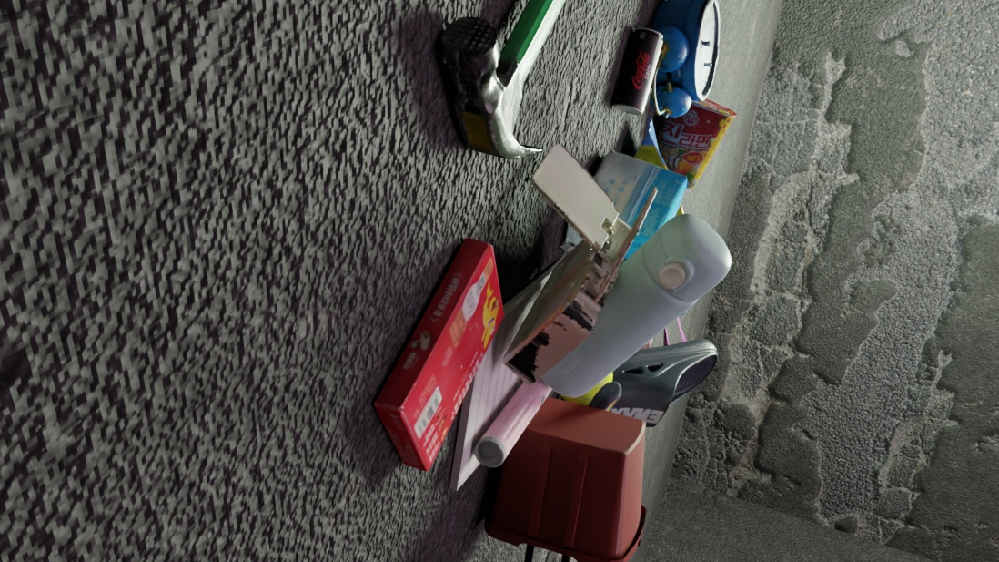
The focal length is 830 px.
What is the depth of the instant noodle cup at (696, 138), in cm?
111.4
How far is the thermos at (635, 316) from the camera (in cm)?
71.4
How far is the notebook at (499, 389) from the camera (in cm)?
73.8
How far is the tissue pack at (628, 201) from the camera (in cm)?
83.2
